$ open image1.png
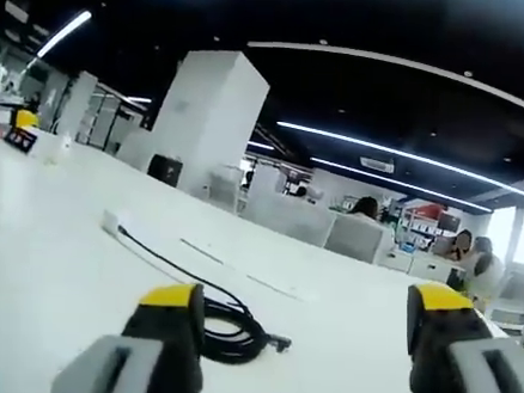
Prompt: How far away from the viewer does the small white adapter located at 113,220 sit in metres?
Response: about 0.39 m

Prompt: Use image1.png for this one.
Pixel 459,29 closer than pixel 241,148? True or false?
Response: true

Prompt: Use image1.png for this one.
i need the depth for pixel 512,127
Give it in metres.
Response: about 1.99 m

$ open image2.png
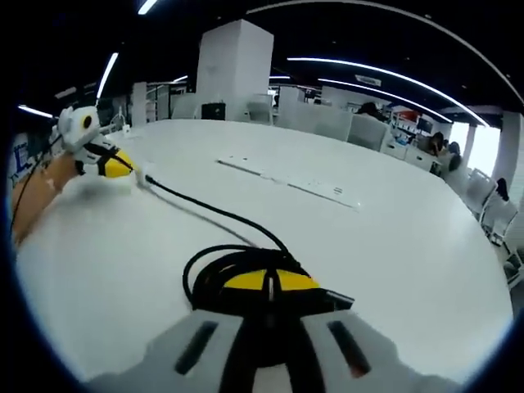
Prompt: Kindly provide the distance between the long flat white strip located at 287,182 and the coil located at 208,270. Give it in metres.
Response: about 0.20 m

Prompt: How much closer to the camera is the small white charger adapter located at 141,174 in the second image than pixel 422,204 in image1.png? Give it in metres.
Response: 4.14 m

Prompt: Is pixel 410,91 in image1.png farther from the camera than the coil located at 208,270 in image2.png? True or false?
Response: true

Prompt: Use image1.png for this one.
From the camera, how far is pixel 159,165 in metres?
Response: about 2.90 m

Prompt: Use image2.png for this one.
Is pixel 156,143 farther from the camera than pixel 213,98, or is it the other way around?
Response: pixel 213,98

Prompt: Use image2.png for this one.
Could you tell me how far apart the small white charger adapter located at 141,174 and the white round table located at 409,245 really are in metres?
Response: about 0.43 m

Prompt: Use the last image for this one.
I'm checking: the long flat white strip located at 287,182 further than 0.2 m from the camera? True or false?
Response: true

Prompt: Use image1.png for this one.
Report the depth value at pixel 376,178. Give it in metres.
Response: about 4.63 m

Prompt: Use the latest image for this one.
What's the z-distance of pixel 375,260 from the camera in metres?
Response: about 0.15 m

